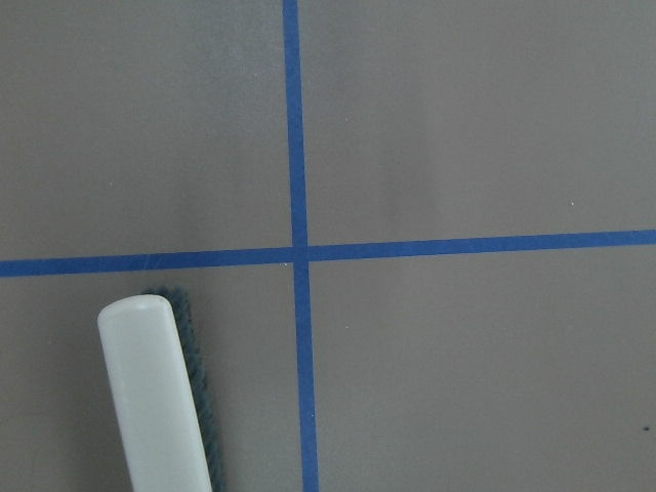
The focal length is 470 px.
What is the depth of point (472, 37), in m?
0.313
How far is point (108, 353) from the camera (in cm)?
23.9
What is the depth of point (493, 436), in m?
0.309
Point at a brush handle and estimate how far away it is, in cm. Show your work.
Position in the image: (149, 381)
Opposite edges: (114, 406), (190, 390)
Apparent size = √((190 - 114)² + (406 - 390)²) = 78 px
Actual size ≈ 3.8 cm
Depth = focal length × actual size / apparent size = 470 × 3.8 / 78 = 22.9 cm
